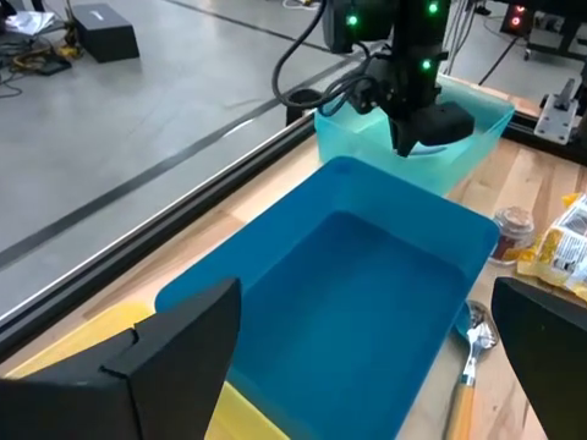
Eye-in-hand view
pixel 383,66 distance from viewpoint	0.43 metres
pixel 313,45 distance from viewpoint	3.46 metres
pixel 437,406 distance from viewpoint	0.30 metres
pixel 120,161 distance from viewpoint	2.12 metres
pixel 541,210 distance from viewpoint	0.47 metres
